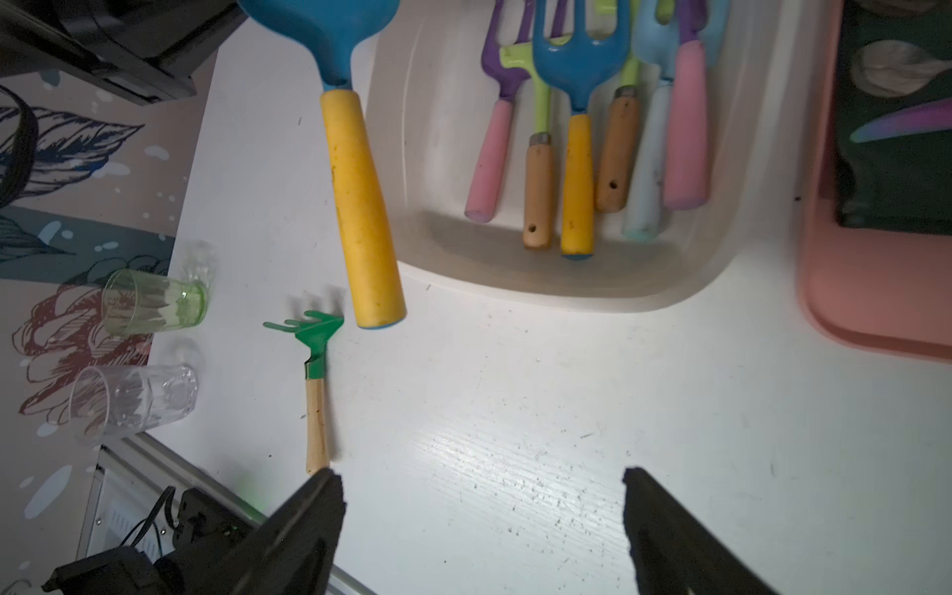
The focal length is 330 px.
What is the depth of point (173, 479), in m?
0.444
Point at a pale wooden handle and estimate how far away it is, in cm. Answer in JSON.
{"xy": [540, 176], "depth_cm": 27.2}
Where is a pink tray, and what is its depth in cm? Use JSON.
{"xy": [858, 283], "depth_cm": 21.8}
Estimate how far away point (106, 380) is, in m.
0.365
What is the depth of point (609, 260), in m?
0.272
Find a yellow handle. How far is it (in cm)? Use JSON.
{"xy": [375, 288], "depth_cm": 14.2}
